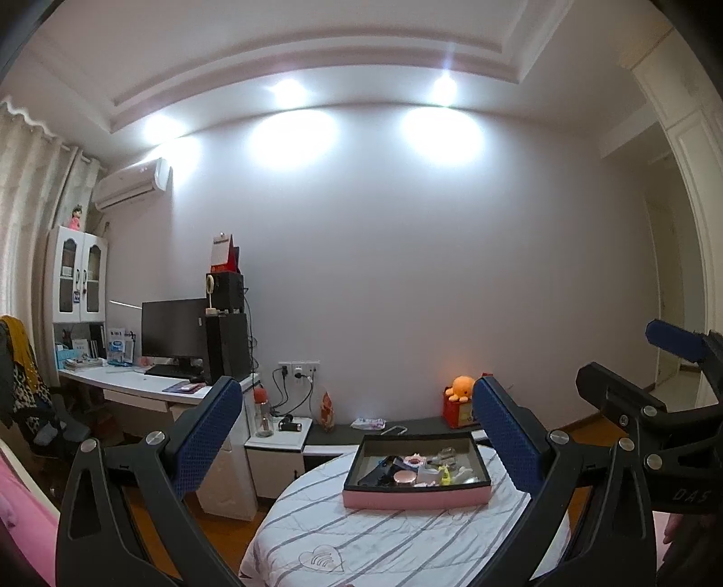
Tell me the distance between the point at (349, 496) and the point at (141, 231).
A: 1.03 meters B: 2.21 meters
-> B
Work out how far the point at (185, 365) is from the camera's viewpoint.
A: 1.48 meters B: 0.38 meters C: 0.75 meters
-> A
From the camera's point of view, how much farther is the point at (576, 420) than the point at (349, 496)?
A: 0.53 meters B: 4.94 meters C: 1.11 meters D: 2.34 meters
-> C
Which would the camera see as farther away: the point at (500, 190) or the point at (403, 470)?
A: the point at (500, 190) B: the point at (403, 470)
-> A
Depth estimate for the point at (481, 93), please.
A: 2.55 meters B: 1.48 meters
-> B
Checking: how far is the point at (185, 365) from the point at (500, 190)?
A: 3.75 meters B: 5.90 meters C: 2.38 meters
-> C
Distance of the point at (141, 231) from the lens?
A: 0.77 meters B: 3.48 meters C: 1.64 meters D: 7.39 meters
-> C
